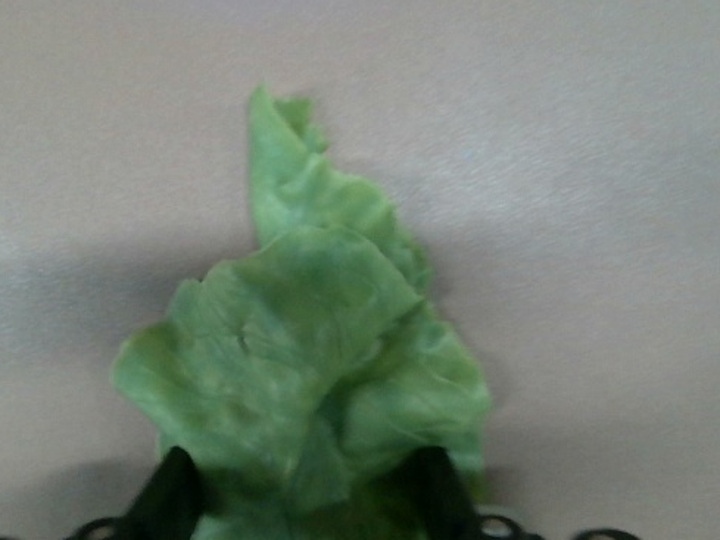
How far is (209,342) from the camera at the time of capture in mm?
136

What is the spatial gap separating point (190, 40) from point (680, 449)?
166 mm

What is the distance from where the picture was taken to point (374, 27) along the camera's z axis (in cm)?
14.6

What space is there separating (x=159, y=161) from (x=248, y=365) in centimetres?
6.0

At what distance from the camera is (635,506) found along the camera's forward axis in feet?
0.490

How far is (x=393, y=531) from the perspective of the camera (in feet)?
0.452

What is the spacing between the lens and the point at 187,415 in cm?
13.5

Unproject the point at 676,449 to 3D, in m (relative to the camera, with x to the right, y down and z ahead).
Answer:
(0.082, 0.046, 0.149)

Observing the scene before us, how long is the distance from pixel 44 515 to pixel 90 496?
1.4 centimetres

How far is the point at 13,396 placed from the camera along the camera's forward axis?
151mm

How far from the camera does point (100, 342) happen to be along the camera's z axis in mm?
151

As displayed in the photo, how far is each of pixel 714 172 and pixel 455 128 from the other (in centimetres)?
6.7

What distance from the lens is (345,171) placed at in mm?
148

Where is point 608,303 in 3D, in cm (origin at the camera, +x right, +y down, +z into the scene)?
(6.4, 0.9, 14.8)

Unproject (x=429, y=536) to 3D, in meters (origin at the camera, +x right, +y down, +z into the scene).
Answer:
(0.016, 0.063, 0.137)

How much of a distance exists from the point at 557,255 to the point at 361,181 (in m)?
0.054

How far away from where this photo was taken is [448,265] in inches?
5.84
